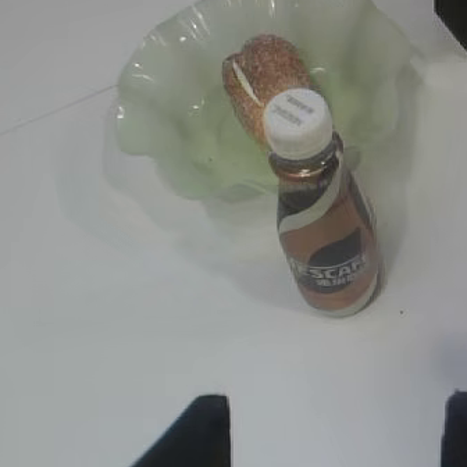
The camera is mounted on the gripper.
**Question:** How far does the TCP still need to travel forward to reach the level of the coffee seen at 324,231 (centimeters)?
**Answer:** about 24.2 centimeters

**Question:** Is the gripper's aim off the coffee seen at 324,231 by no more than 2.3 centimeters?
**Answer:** no

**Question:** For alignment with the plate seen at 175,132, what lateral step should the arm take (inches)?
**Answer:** 4.6 inches left

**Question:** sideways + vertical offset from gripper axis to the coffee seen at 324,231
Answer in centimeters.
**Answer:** 0.3 centimeters left; 4.1 centimeters down

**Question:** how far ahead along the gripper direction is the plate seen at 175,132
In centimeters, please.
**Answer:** about 42.2 centimeters

